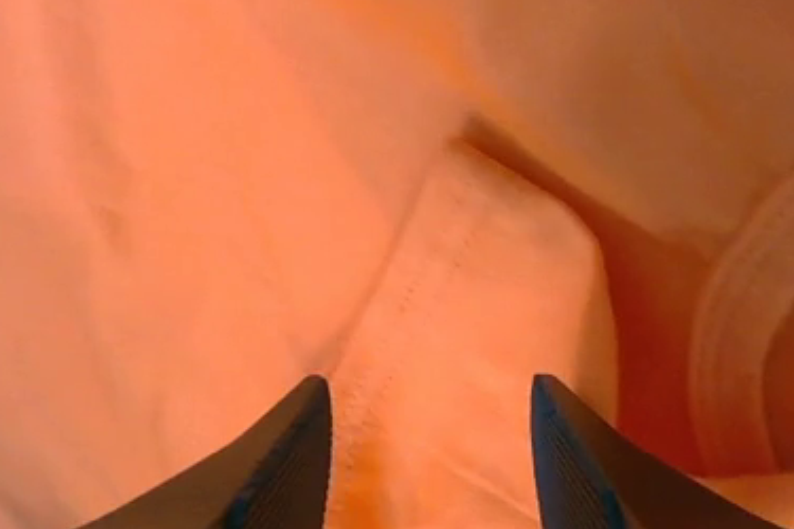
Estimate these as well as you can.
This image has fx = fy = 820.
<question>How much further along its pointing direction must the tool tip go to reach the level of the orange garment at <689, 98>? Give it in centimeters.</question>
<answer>Approx. 3.4 centimeters.</answer>
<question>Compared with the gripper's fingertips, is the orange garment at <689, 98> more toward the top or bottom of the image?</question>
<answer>Top.</answer>
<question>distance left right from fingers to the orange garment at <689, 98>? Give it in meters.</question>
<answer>Right by 0.044 meters.</answer>
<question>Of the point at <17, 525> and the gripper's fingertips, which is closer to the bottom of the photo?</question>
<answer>The point at <17, 525>.</answer>
